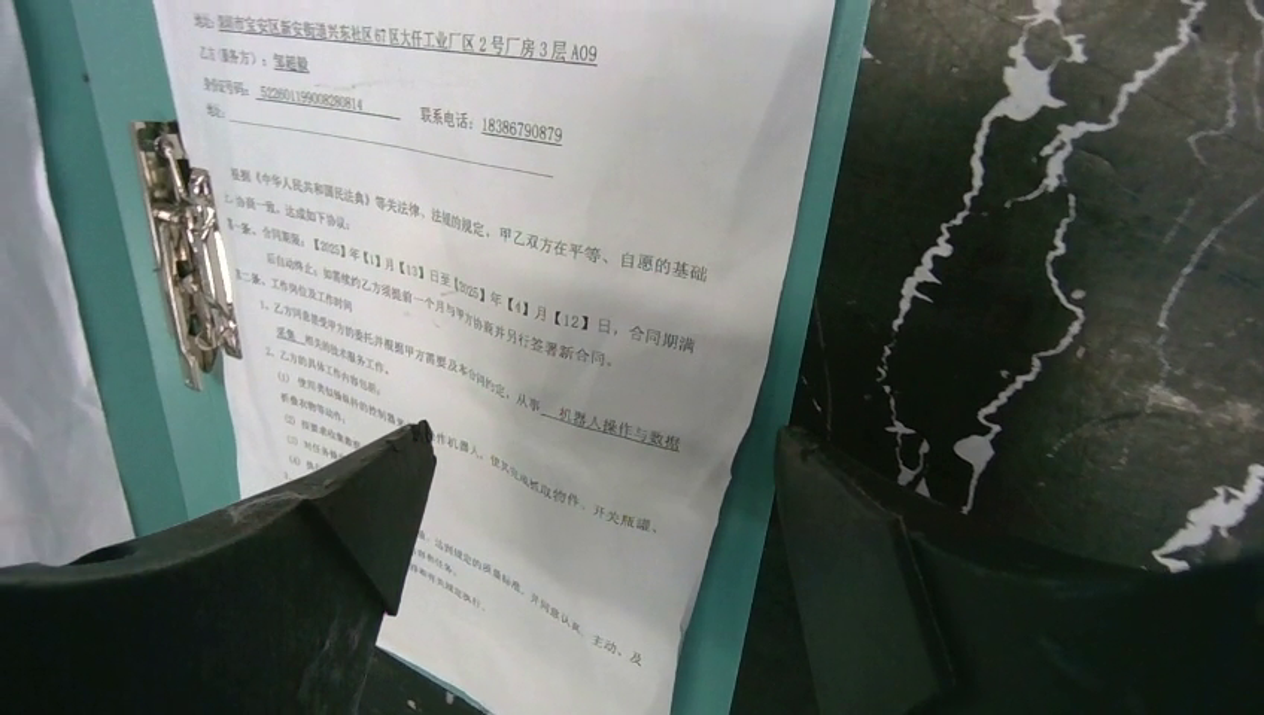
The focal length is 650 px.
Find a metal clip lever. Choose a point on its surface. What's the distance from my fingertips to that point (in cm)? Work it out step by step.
Where the fingertips would meet: pixel (598, 440), depth ≈ 14.9 cm
Metal clip lever: pixel (191, 253), depth ≈ 23.3 cm
Forward = object depth - fingertip depth = 23.3 - 14.9 = 8.4 cm
Right of the fingertips ≈ -15.3 cm
Down from the fingertips ≈ -5.8 cm
Straight-line distance = √(forward² + right² + down²) = √(8.4² + (-15.3)² + (-5.8)²) = 18.4 cm
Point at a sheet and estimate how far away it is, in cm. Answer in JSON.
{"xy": [507, 170], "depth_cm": 15.9}
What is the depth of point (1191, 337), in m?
0.110
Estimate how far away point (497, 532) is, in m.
0.206
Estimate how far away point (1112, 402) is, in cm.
11.9
